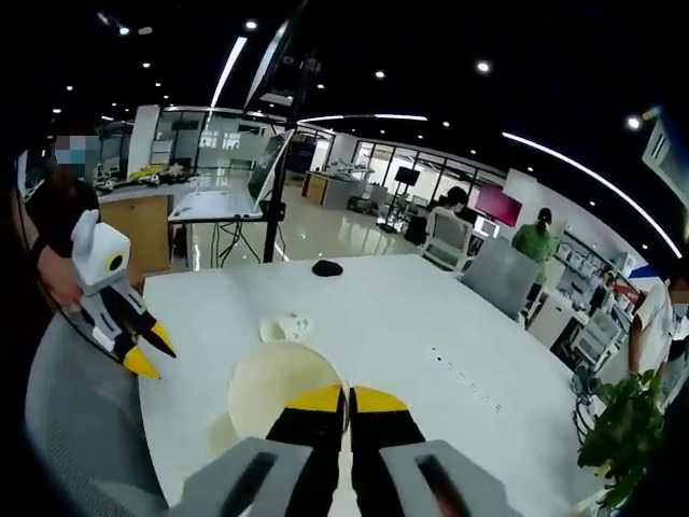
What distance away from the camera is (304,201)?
16.581 ft

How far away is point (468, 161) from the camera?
4528mm

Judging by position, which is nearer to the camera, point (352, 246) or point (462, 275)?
point (462, 275)

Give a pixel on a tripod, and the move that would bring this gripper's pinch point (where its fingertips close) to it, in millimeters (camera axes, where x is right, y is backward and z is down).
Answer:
(277, 200), offset (-240, -569, -300)

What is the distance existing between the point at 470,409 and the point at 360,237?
3508 millimetres

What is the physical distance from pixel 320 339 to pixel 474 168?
5.870 m

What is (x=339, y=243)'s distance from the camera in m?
3.218

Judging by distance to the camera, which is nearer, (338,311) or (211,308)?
(211,308)

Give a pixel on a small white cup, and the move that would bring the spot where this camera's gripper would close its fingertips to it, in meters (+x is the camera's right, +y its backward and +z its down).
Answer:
[285, 326], offset (-0.113, -0.237, 0.032)

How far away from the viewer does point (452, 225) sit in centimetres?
193.3

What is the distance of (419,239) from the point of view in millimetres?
4258

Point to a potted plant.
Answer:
(624,431)

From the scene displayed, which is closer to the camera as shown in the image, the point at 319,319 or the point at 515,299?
the point at 319,319

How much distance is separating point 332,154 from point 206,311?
620.3cm

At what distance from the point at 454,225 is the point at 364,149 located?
4727 millimetres

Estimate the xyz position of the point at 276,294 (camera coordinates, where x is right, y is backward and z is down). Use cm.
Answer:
(-17.5, -54.5, 4.9)

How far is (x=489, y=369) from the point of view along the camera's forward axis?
0.483 meters

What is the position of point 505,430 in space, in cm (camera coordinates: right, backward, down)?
(34.3, -30.8, 33.5)

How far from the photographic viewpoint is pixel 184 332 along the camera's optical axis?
34.7cm

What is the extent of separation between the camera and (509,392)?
0.413 metres
